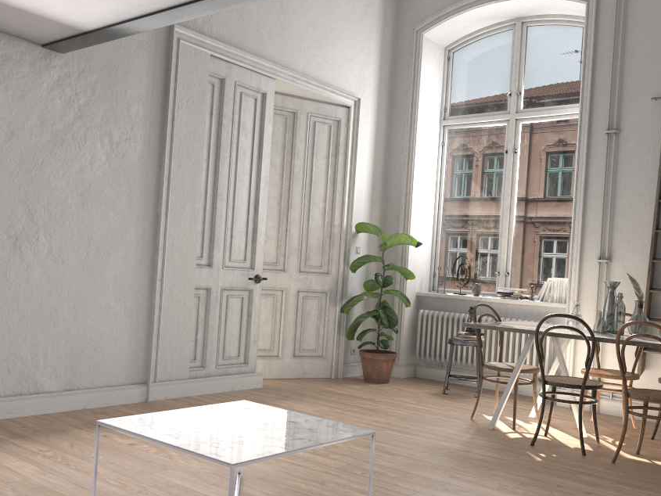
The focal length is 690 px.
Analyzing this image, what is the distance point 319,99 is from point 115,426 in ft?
15.8

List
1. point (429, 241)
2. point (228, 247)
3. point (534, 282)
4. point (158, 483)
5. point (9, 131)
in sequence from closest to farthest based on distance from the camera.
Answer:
point (158, 483) < point (9, 131) < point (228, 247) < point (534, 282) < point (429, 241)

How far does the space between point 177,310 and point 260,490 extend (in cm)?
250

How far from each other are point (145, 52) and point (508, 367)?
12.0 feet

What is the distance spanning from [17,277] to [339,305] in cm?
336

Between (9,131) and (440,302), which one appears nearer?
(9,131)

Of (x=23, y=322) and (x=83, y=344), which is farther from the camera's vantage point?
(x=83, y=344)

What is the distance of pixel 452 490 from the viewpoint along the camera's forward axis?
3531mm

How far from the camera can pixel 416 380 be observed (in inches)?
289

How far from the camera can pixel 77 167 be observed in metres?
4.93

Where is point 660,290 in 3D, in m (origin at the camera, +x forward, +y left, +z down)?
(5.73, -2.78, 0.36)

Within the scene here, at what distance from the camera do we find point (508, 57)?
24.5 ft

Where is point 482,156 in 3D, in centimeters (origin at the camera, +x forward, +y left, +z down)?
(758, -166, -100)

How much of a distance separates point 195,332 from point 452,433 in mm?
2286

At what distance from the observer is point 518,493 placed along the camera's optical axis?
355cm

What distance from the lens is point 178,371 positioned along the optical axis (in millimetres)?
5634

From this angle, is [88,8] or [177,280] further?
[177,280]

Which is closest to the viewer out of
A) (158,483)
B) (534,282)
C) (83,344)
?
(158,483)

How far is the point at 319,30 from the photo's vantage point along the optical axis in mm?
6833

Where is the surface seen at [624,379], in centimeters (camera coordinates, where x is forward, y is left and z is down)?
(431, -187, 84)

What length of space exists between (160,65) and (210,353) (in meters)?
2.36

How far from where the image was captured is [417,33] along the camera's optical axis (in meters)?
7.62

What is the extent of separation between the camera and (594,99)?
20.7ft
